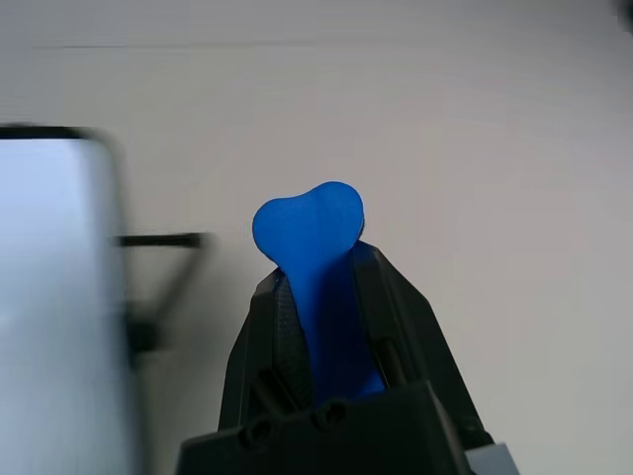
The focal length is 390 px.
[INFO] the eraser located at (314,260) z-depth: 128 mm
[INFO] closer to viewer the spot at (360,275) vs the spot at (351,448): the spot at (351,448)
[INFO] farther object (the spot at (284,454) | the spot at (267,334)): the spot at (267,334)
